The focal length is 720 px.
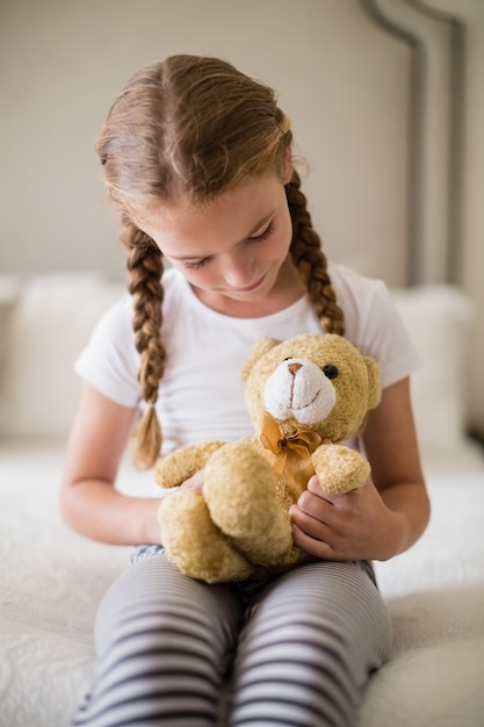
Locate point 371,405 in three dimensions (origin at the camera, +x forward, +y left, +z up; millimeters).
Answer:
(812, -147, -48)

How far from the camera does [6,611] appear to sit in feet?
2.82

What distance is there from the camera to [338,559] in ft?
2.45

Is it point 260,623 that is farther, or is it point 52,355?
point 52,355

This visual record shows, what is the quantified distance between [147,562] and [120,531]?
0.14 meters

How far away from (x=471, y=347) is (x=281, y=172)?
1497 millimetres

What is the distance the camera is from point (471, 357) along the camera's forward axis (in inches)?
85.4

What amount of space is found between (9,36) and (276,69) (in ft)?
2.46

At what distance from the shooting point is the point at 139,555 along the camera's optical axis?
850 millimetres

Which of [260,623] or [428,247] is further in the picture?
[428,247]

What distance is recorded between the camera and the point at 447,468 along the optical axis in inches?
59.0

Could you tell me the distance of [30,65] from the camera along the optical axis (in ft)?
6.63

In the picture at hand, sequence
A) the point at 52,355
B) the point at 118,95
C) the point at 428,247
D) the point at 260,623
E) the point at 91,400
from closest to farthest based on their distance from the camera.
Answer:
the point at 260,623, the point at 118,95, the point at 91,400, the point at 52,355, the point at 428,247

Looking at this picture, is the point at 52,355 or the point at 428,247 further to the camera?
the point at 428,247

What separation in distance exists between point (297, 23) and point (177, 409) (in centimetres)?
145

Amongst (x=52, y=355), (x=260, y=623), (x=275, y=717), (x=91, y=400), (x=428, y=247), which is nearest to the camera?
(x=275, y=717)

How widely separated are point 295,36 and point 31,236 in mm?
931

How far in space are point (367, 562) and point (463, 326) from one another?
1.00 metres

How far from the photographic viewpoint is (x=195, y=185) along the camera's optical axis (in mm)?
718

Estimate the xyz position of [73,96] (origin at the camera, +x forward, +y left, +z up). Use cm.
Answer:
(201, 47, 75)

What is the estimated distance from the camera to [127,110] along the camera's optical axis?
0.78 m

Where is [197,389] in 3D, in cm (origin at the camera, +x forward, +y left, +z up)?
(95, 6, -3)

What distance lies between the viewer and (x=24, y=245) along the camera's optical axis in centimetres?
209
